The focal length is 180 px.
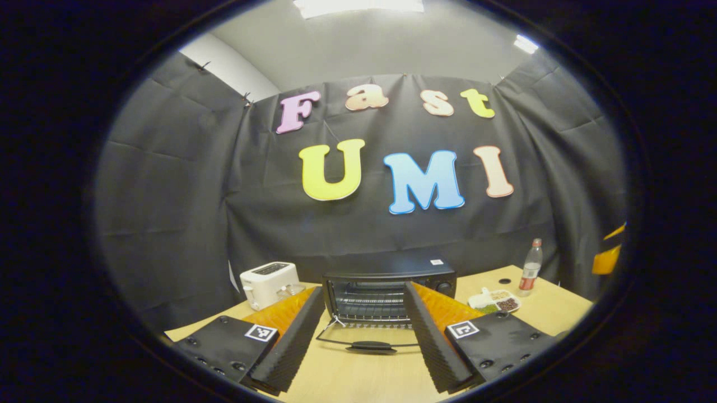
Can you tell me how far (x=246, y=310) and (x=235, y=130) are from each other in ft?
4.24

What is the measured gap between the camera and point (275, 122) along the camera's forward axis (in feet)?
3.29

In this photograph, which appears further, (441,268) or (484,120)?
(484,120)

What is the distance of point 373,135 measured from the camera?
0.89m

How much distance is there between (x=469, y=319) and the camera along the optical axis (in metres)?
0.07

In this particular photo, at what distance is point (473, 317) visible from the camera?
0.07 m

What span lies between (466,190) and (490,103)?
844 millimetres

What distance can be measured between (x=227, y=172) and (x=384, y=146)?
988 millimetres

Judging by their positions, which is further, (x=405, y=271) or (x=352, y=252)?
(x=352, y=252)

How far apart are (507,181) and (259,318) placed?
43.16 inches

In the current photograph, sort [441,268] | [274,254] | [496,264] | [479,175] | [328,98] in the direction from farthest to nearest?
[328,98] > [274,254] > [479,175] > [496,264] > [441,268]

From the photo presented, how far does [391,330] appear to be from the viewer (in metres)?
0.40

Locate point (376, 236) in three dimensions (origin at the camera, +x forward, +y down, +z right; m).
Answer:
(0.808, 0.161, 0.083)

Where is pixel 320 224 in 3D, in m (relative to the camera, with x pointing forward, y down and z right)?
(0.855, 0.106, -0.186)

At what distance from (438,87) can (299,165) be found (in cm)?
109.1

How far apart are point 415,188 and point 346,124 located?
55.9 centimetres

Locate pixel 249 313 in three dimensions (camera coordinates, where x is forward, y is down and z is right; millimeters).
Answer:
(465, 466, -412)

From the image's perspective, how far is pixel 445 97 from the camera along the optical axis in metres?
0.85

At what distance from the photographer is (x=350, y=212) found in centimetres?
84.3

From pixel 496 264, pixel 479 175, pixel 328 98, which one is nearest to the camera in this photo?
pixel 496 264

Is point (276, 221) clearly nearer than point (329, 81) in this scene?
Yes

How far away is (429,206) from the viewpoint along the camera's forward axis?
0.79 metres

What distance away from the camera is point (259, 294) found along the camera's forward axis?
0.47 metres
